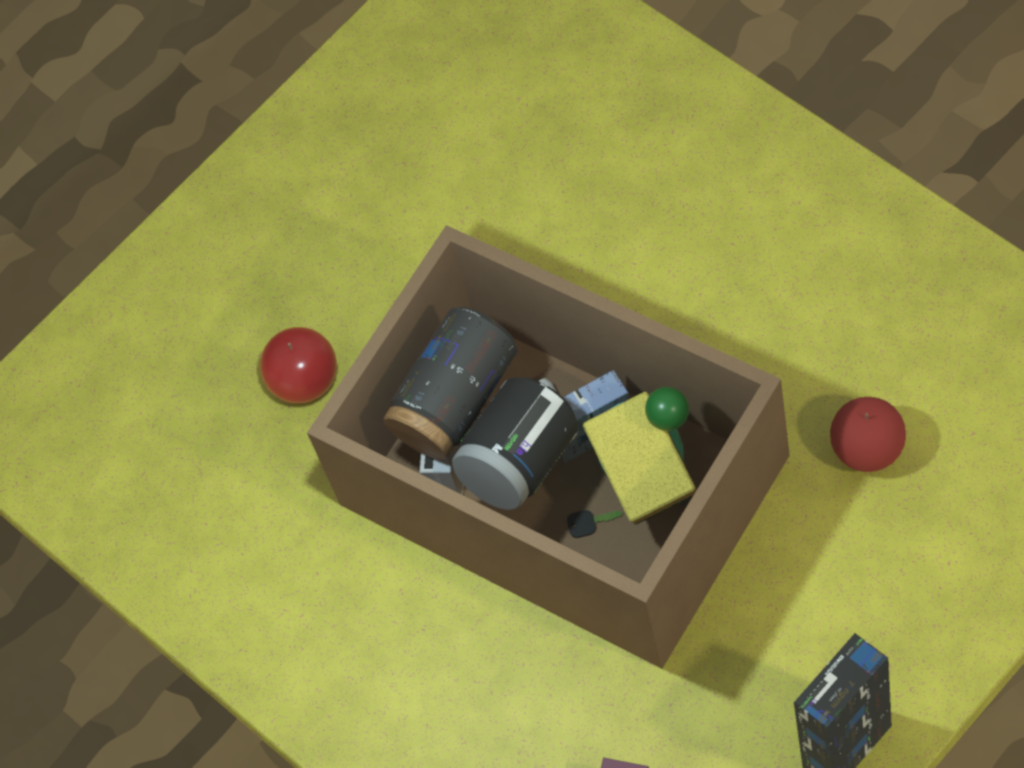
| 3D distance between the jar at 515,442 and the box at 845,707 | 0.4 m |
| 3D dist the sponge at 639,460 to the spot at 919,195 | 0.5 m |
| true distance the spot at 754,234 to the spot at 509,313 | 0.3 m |
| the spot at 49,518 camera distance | 2.9 m |
